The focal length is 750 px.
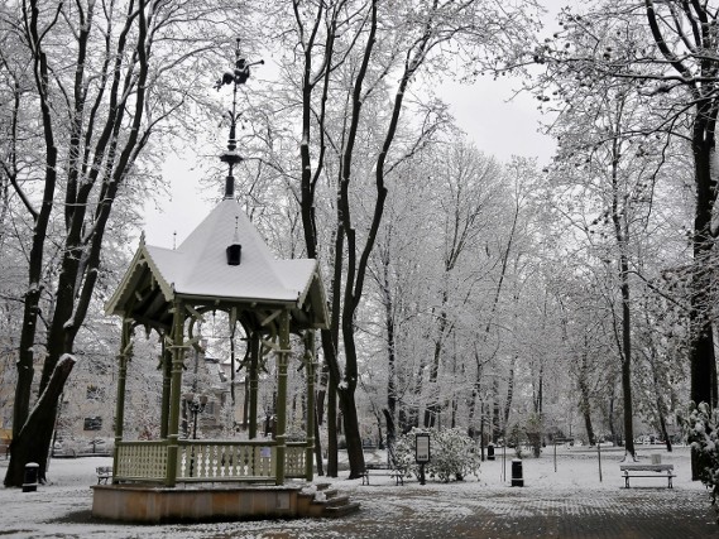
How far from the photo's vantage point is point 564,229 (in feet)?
109

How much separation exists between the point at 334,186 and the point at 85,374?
40.2ft

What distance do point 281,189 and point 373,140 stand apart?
13.9 ft

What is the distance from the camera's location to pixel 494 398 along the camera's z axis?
129 feet

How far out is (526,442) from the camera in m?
44.7

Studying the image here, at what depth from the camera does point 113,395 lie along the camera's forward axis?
107 ft

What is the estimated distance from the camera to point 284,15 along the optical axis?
2328cm

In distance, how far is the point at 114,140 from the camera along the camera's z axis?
24.2 metres

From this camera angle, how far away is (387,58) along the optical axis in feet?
79.9

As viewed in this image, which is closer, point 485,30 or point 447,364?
point 485,30

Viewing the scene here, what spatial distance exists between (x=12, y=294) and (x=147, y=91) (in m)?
8.90

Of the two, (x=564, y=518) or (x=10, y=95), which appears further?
(x=10, y=95)

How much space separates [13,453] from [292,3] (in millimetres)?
15368

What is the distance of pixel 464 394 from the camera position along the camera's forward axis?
34.6m

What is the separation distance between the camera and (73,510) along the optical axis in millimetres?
15119

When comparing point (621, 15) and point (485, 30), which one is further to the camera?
point (485, 30)

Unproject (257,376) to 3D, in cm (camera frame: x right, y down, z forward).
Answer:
(-239, 251, 1756)

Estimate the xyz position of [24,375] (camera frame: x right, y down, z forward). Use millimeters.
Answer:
(-9745, 3091, 22026)

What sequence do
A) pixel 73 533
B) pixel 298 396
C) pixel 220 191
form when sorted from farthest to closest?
pixel 298 396, pixel 220 191, pixel 73 533

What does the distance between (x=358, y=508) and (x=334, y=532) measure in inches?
131

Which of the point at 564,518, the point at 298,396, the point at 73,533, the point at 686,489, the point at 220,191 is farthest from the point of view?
the point at 298,396

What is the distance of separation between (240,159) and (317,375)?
15732 mm

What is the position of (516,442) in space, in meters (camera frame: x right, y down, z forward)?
(7.86, 8.68, 37.36)
